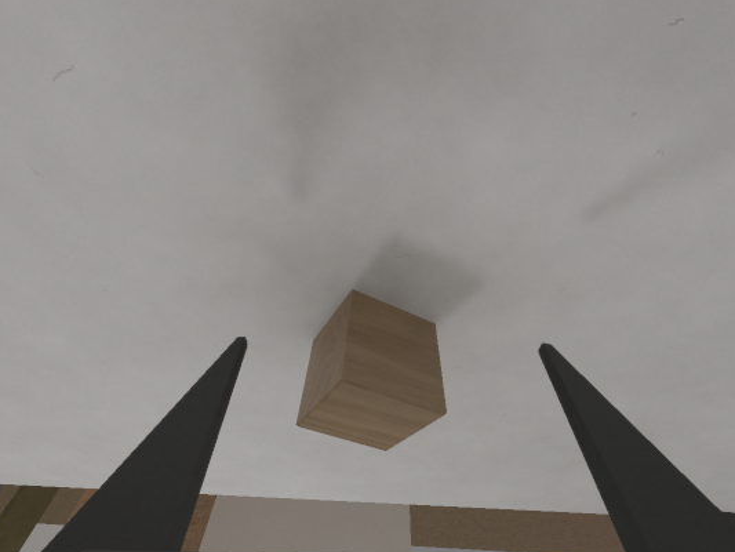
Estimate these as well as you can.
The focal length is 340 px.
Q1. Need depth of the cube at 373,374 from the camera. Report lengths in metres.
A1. 0.127 metres

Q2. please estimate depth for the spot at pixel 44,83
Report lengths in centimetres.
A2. 9.7 centimetres

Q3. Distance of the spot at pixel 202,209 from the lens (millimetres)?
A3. 126 millimetres

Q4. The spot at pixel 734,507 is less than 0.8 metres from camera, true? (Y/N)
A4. Y

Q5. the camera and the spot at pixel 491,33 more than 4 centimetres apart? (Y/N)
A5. Y

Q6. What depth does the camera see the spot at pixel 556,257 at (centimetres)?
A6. 13.4 centimetres

